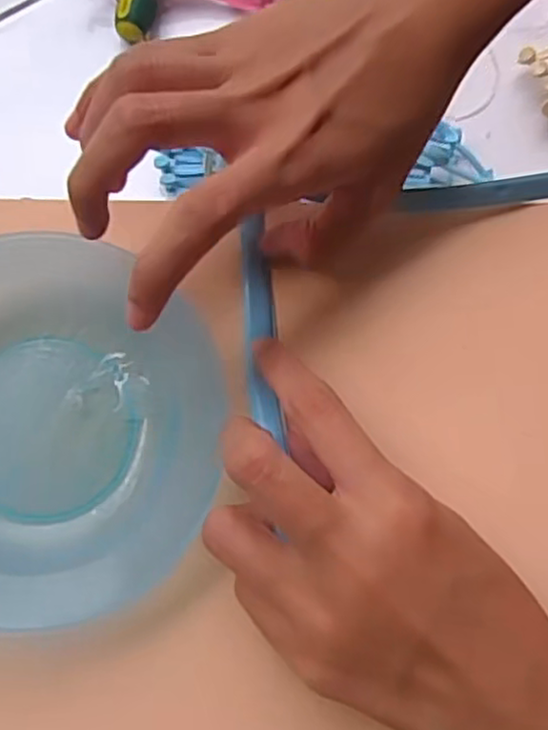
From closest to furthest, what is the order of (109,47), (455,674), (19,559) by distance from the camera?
(455,674) → (19,559) → (109,47)

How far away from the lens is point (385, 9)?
21.4 cm

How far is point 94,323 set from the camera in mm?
250

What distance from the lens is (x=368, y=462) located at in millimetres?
211

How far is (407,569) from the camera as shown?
0.653 ft

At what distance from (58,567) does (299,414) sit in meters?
0.096

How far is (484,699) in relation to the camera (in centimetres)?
20.3

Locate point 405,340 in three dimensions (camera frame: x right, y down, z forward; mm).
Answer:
(50, -9, 270)

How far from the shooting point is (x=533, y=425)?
264 millimetres

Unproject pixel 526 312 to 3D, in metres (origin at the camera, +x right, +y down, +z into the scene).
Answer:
(0.096, -0.020, 0.271)

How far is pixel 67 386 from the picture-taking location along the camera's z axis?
24.8cm

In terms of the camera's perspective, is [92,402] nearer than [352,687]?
No

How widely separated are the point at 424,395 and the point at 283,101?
0.398 feet

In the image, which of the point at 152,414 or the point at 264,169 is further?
the point at 152,414

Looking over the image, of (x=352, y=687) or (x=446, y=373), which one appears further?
(x=446, y=373)

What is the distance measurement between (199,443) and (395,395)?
77mm

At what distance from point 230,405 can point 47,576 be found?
0.282 ft

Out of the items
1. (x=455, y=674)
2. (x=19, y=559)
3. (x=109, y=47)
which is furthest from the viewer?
(x=109, y=47)

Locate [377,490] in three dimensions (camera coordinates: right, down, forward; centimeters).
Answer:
(3.0, 3.7, 20.6)

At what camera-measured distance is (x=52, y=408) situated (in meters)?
0.245

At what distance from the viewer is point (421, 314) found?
27.1cm

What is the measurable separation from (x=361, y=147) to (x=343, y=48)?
1.20 inches

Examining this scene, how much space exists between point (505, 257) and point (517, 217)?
1.6cm
